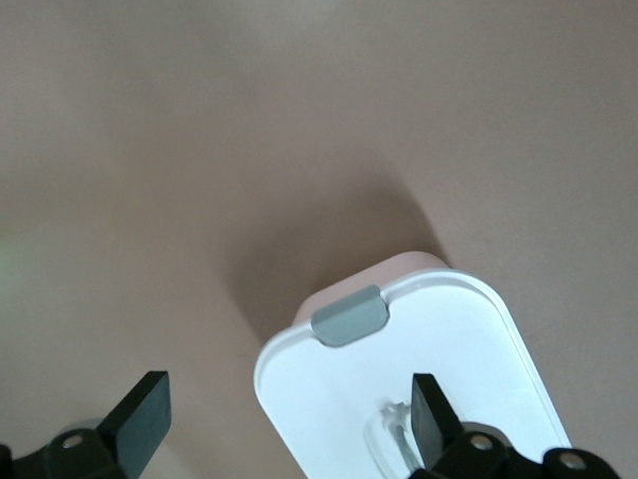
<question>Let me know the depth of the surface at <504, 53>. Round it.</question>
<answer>I'd estimate 16 inches.</answer>
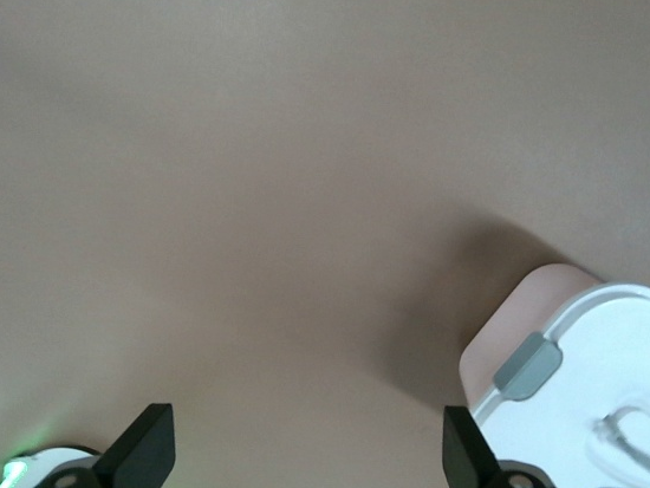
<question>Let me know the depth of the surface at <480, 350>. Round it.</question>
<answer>I'd estimate 20 inches.</answer>
